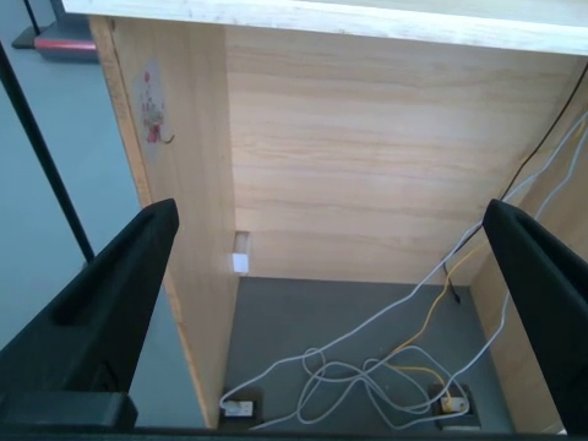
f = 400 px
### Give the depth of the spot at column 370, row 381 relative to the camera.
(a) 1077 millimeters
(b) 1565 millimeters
a

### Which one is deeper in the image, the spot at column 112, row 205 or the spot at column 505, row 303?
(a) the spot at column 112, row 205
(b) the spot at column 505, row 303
a

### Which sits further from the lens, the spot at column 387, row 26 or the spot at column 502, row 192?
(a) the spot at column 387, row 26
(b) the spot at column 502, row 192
b

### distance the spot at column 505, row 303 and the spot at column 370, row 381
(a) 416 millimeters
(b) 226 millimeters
a

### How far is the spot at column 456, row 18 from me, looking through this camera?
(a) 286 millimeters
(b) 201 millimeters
a

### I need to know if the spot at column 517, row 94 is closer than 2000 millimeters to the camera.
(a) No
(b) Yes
b

